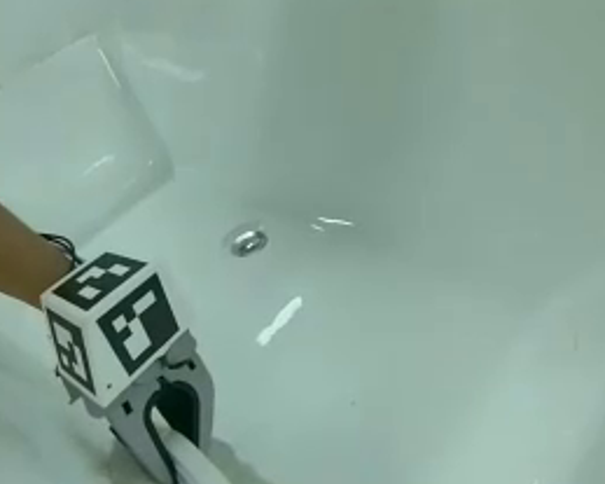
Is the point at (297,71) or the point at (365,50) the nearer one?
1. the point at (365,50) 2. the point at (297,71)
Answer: 1
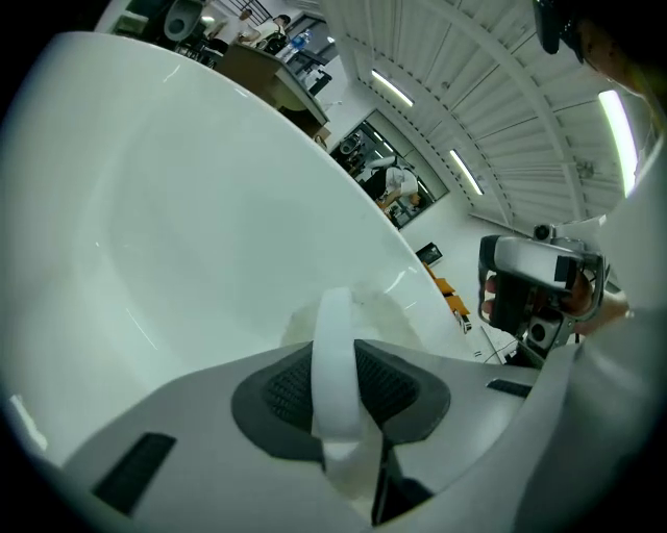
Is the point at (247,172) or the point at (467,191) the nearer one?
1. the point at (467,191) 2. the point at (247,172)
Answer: 2
